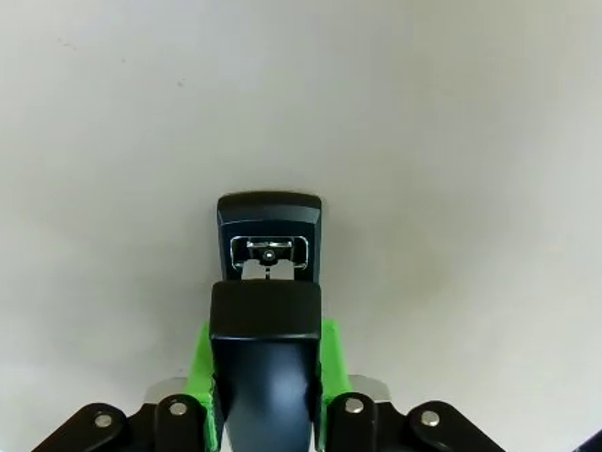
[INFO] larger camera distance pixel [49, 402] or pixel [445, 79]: pixel [49, 402]
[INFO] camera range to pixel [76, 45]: 12.8 centimeters
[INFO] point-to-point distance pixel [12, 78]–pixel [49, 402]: 17.6 centimeters
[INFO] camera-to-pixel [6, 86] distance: 13.4 centimeters
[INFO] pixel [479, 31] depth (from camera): 12.4 centimeters
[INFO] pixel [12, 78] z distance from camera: 13.3 centimeters
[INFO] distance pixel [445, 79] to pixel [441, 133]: 1.7 centimeters
